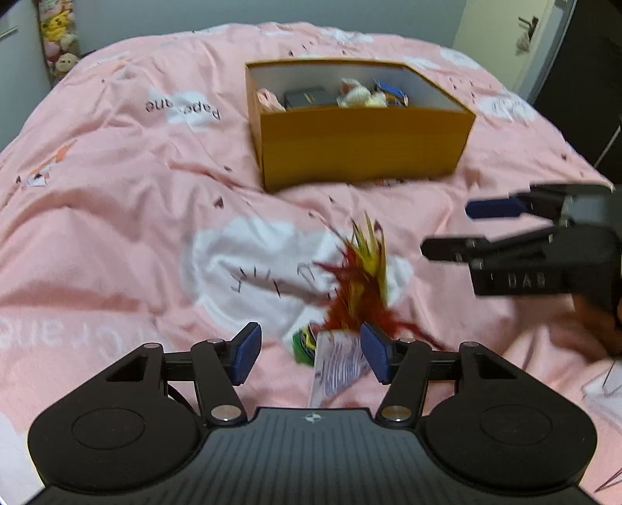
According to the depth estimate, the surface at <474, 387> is 2.5 inches from the camera.
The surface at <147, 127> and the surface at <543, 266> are 20.2 inches apart.
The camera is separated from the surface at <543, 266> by 4.2 inches.
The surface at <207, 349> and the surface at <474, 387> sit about 3.4 inches from each other.
